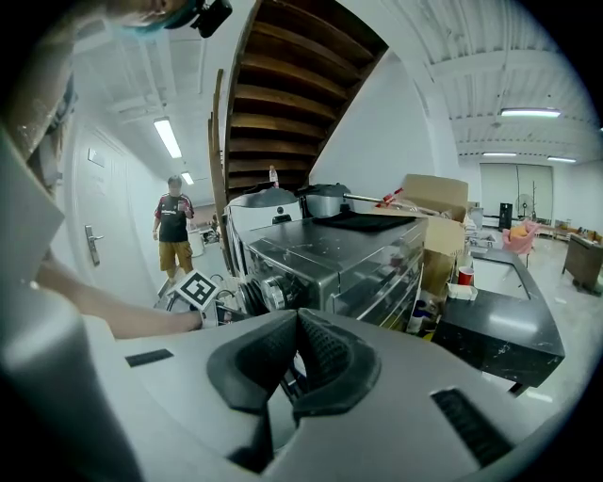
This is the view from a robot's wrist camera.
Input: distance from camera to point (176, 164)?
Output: 2.620 m
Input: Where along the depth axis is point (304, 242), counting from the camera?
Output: 0.321 m
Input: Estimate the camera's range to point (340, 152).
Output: 1.570 m
